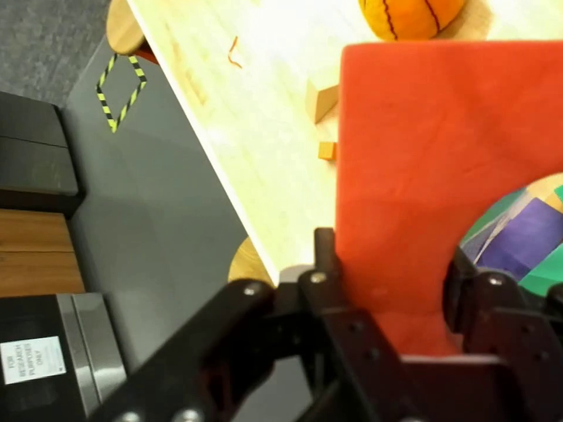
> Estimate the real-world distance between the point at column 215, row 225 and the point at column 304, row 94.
129 centimetres
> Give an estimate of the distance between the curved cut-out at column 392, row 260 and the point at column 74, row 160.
297 centimetres
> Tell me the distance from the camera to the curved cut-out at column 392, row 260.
13 centimetres
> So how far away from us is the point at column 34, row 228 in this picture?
251 centimetres
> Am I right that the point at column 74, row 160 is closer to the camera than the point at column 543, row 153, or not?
No
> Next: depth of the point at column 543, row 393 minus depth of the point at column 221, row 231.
-182 centimetres
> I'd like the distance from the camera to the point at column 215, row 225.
192 centimetres
